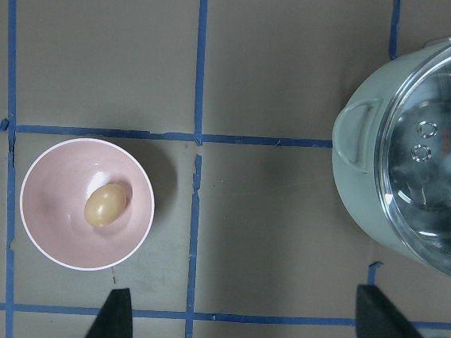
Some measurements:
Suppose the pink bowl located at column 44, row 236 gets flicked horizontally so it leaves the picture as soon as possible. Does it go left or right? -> left
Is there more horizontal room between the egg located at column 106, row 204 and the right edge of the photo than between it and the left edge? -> yes
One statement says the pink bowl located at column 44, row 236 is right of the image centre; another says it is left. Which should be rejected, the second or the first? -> the first
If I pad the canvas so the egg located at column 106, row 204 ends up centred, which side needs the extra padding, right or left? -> left
